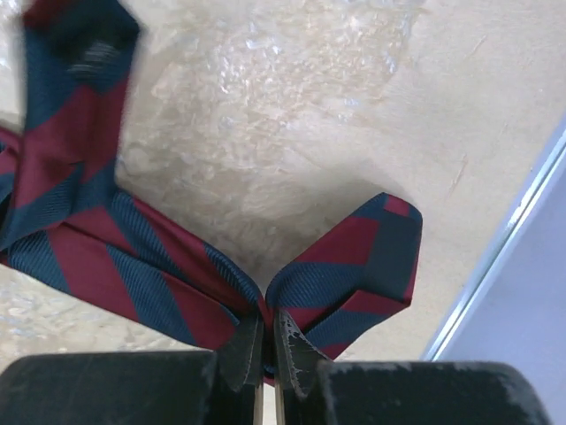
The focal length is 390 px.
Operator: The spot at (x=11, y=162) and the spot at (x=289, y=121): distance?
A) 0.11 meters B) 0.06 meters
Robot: A)
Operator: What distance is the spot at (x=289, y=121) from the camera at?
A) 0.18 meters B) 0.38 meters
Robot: A)
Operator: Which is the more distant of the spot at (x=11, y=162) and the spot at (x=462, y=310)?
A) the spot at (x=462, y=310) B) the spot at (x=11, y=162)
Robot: A)
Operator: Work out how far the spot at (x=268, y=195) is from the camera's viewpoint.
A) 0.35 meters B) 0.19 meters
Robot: B)
